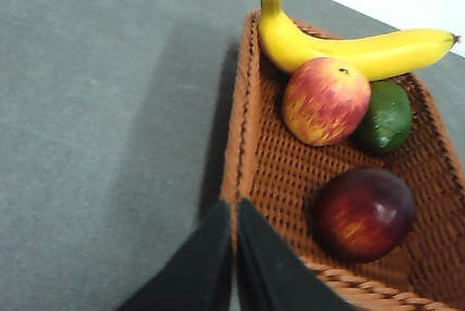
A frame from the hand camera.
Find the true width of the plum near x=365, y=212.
71 mm
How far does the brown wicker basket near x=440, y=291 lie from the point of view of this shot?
331 mm
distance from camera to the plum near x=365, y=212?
310 mm
